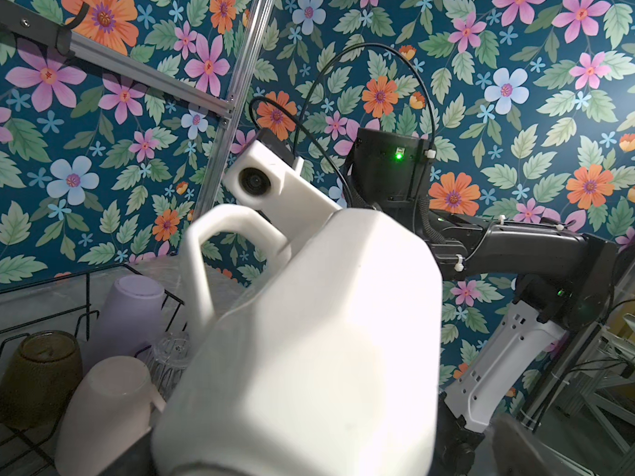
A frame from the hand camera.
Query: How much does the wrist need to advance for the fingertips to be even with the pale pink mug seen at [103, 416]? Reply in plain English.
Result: For the fingertips to be even with the pale pink mug seen at [103, 416], the arm must advance 5.8 inches.
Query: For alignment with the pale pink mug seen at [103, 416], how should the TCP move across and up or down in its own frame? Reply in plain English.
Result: In the gripper frame, pointing the fingers straight at the pale pink mug seen at [103, 416] calls for a shift of 9.1 inches left and 7.1 inches down.
